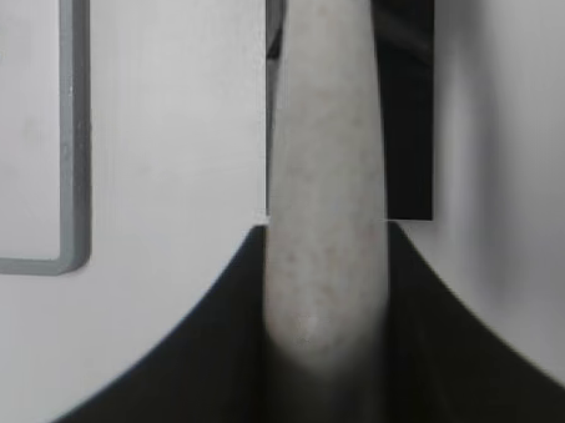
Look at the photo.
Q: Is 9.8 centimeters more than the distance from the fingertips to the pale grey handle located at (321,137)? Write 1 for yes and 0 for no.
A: 1
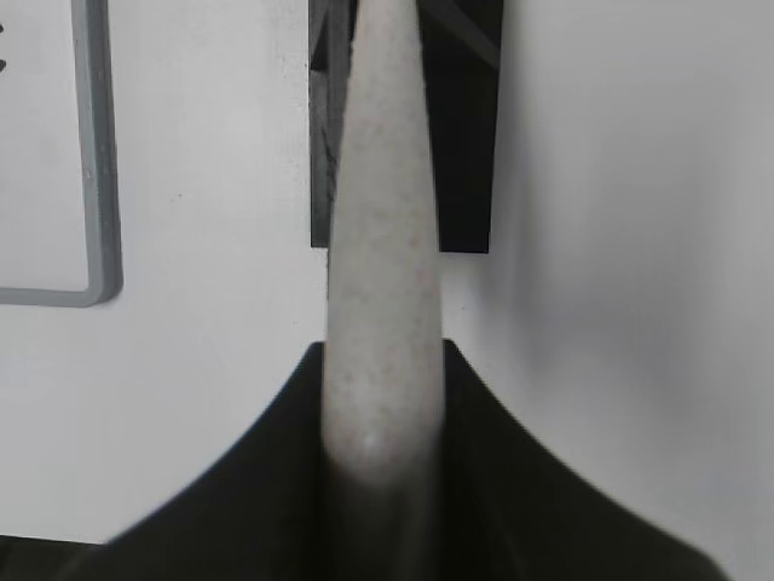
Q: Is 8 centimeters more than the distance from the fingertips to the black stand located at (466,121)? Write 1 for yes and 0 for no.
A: 0
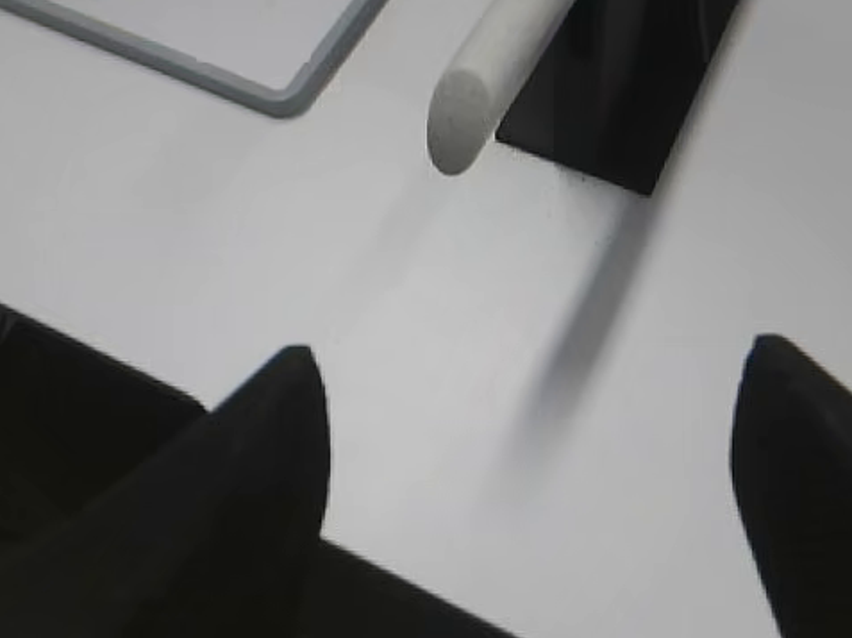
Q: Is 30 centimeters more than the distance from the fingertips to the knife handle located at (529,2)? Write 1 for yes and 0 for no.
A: 1
